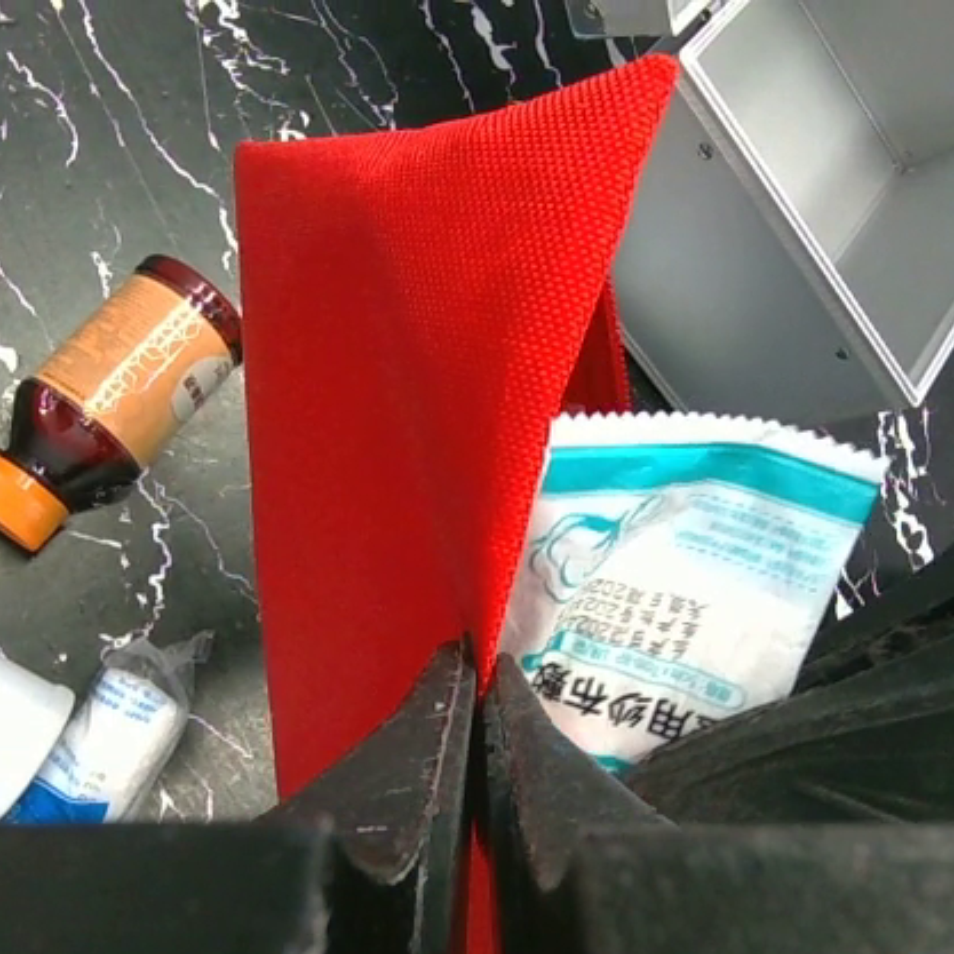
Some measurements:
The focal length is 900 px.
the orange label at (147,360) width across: 4 centimetres
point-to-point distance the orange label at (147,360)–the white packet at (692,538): 20 centimetres
